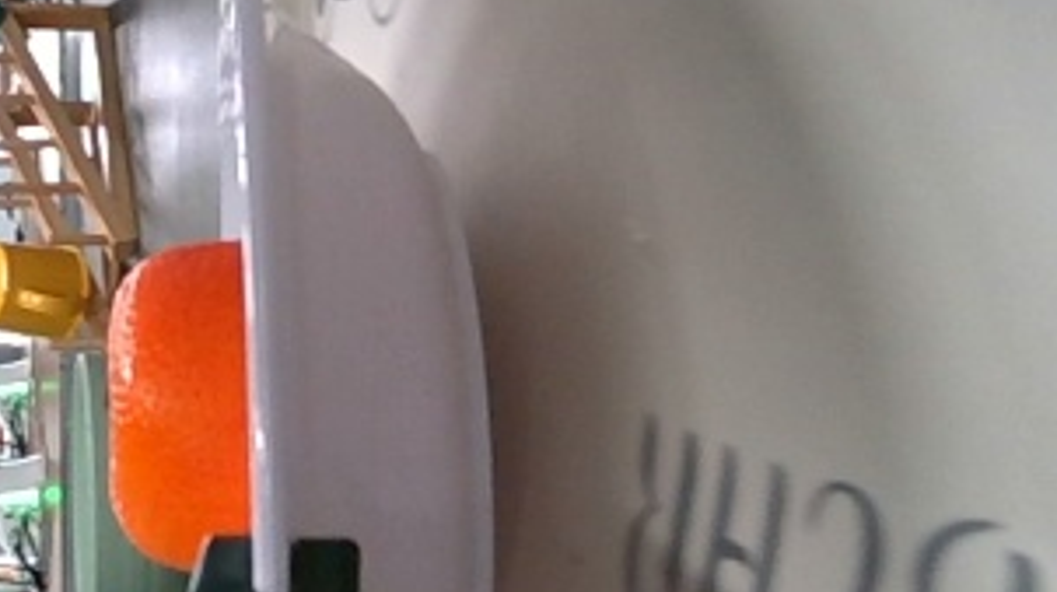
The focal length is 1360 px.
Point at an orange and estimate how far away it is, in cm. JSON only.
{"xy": [180, 310], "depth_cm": 23.7}
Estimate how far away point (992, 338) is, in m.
0.121
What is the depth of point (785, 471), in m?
0.153
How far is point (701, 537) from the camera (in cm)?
17.1
